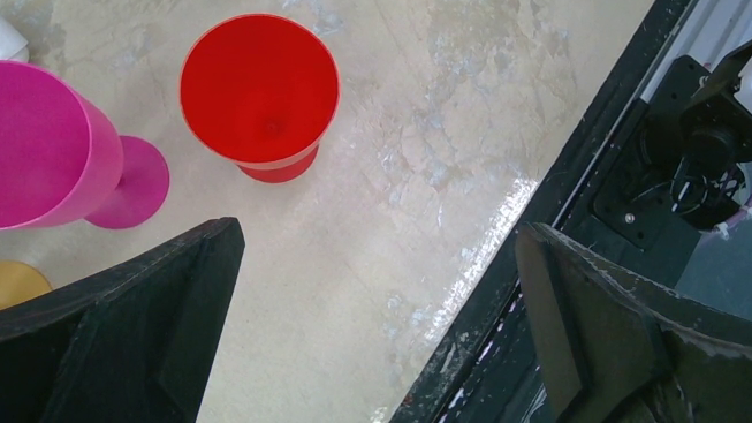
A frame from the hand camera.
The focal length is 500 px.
With a barrier placed midway between the pink cup located at <21, 158> and the red cup located at <258, 83>, which side of it in the image, right or left, would the arm reach to grab the pink cup located at <21, 158>? Answer in JSON. -> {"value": "left"}
Between the red cup located at <258, 83> and the pink cup located at <21, 158>, which has the larger pixel column number, counting from the image's left edge: the red cup located at <258, 83> or the pink cup located at <21, 158>? Answer in JSON. -> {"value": "the red cup"}
